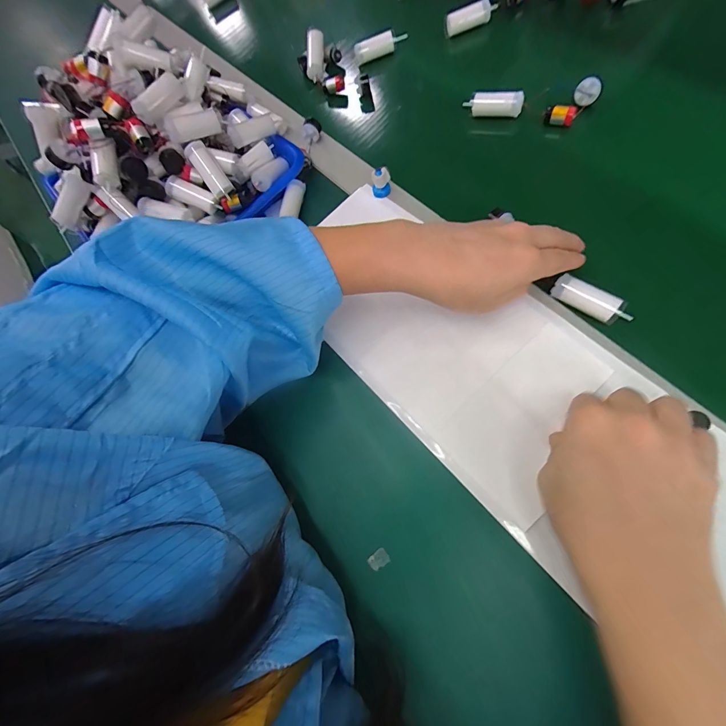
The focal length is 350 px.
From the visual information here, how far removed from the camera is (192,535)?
0.17 metres

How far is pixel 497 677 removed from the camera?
0.813 ft

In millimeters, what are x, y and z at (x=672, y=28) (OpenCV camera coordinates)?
(565, -610, 638)

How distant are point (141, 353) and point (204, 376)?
41 millimetres

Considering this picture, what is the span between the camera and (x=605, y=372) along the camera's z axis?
266mm

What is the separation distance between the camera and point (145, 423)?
0.675 ft

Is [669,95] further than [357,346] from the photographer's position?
Yes

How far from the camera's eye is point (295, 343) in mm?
305

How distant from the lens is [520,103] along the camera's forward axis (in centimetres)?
36.0

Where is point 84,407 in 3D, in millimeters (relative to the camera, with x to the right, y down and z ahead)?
(-155, 25, 194)

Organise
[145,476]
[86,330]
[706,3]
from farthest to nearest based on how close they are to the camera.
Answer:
[706,3] → [86,330] → [145,476]

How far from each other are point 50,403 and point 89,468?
4.9 cm

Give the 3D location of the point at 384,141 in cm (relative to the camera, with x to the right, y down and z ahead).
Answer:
(3.6, -37.1, 58.7)

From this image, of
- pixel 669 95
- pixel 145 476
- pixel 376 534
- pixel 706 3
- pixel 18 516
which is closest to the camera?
pixel 18 516

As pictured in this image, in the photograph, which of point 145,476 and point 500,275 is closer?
point 145,476

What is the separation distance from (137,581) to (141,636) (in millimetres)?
21

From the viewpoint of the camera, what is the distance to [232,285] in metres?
0.25

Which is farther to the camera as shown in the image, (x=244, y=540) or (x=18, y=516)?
(x=244, y=540)

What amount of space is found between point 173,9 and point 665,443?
37.11 inches

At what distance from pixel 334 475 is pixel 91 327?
215mm

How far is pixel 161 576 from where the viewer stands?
15.7 centimetres

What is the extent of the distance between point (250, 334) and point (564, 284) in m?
0.25

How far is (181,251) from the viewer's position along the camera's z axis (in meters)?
0.24
